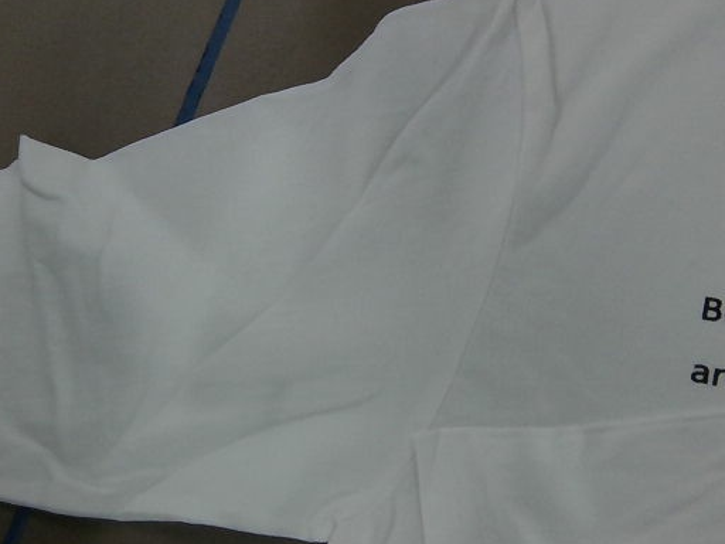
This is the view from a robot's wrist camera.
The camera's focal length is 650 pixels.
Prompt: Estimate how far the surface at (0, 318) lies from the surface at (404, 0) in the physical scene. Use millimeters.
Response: 263 millimetres

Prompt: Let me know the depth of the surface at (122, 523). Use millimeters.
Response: 282 millimetres

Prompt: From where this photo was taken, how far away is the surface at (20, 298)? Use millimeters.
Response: 340 millimetres

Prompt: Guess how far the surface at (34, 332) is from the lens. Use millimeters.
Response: 329 millimetres

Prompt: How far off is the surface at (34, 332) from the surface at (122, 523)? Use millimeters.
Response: 111 millimetres

